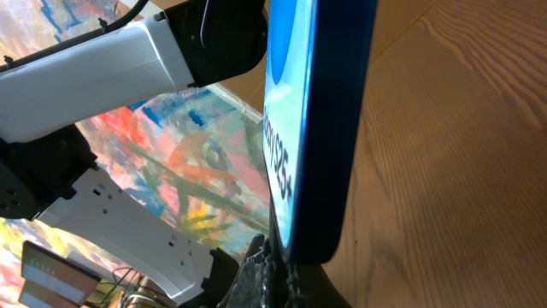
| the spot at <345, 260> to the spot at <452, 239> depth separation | 10.9 cm |
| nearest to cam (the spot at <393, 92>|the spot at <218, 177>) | the spot at <393, 92> |
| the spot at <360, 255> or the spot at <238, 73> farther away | the spot at <360, 255> |
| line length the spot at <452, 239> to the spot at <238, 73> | 28.4 cm |
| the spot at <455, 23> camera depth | 50.8 cm |
